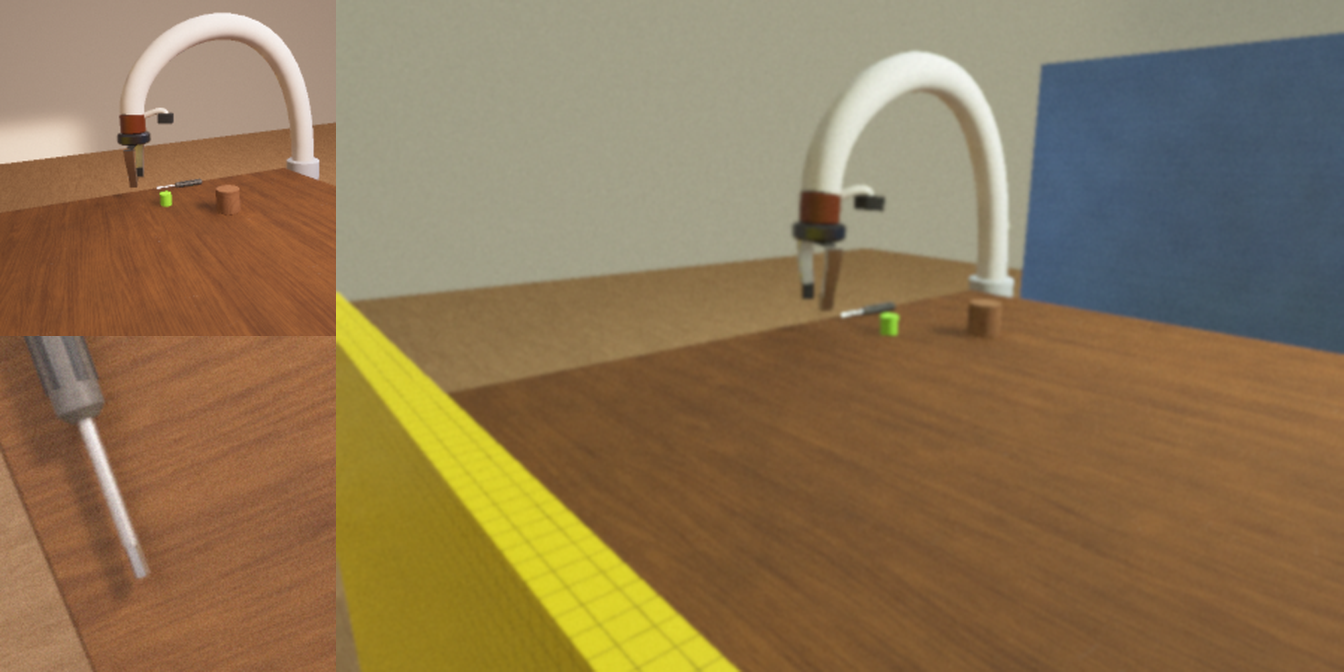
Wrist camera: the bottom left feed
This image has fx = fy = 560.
Taking depth into account, what's the distance between the screwdriver at (54, 339) and the spot at pixel (244, 376)? Give it in m. Tell me briefly. Answer: About 0.057 m apart.
Taking depth into account, what's the distance between the spot at pixel (26, 529) and the spot at pixel (63, 345)? Give it in m. Tell me briefly. Answer: About 0.699 m apart.
Taking depth into account, what's the distance between the spot at pixel (244, 532) and the spot at pixel (48, 441)? Give it in m. Tell me briefly. Answer: About 0.066 m apart.
